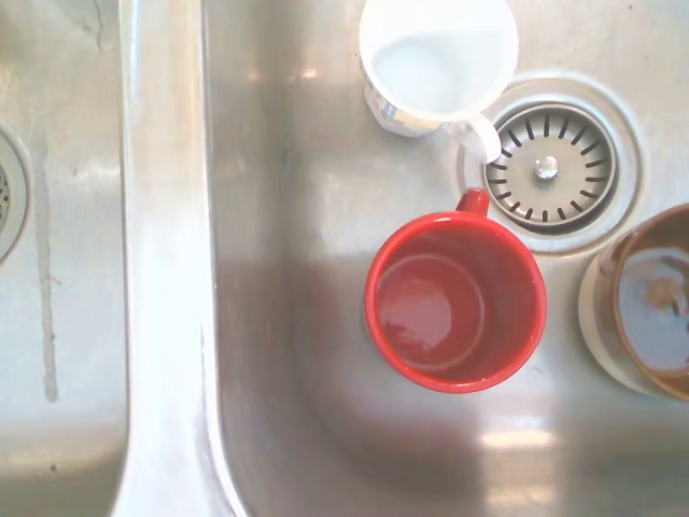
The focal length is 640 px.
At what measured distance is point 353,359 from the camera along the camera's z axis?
406 millimetres

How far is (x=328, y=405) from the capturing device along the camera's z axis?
40.2 cm

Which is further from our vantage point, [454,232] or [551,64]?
[551,64]

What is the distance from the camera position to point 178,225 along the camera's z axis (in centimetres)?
21.4

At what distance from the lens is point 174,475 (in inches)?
8.21

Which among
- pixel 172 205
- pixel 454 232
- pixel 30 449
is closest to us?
pixel 172 205

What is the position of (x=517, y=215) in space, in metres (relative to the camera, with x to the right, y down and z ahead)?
(0.105, -0.030, 0.415)

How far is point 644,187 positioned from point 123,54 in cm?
33.1

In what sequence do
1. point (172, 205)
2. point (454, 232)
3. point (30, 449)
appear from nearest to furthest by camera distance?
point (172, 205)
point (454, 232)
point (30, 449)

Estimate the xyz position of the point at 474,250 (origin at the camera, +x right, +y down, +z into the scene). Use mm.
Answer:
(69, -7, 371)

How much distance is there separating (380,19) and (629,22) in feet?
0.58

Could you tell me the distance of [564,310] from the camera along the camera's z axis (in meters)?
0.41

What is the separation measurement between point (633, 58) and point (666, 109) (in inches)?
1.54

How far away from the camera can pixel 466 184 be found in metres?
0.42

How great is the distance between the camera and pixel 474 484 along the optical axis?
39.9cm

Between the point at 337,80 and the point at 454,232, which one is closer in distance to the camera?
the point at 454,232

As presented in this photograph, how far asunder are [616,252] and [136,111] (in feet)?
0.87

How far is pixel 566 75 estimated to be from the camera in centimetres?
41.9

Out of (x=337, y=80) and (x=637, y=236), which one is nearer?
(x=637, y=236)

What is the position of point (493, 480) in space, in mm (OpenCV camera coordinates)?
(86, 135, 401)

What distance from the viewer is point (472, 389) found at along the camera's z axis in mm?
318

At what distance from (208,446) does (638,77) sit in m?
0.36

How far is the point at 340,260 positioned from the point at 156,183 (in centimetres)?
20.5
